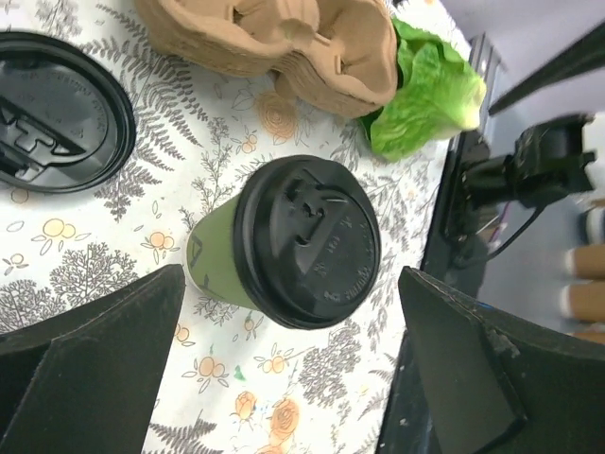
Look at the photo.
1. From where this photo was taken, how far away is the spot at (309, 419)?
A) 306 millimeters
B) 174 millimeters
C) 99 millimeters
A
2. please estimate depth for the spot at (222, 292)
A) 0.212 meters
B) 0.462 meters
A
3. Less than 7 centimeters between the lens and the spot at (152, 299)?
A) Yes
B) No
B
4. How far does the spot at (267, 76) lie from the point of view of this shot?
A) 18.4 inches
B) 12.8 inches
B
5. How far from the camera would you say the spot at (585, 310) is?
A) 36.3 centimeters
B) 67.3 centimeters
B
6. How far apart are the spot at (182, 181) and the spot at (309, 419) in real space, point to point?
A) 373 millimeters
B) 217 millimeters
B
